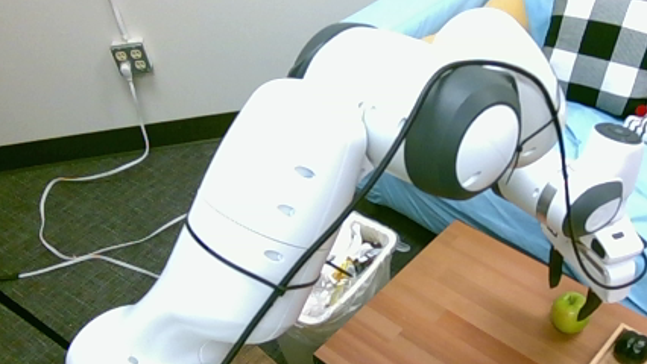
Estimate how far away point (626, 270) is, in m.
0.90
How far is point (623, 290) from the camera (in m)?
0.92
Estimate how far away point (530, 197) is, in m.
0.84
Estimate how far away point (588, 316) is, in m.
1.03
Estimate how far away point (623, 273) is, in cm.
90.1
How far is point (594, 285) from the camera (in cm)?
95.0
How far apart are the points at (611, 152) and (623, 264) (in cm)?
18.2
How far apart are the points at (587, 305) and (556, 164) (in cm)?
28.3
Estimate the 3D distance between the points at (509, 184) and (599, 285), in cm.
22.9
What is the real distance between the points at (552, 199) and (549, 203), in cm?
0.8
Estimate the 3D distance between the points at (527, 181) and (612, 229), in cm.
16.8
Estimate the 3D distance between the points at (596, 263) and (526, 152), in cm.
37.6
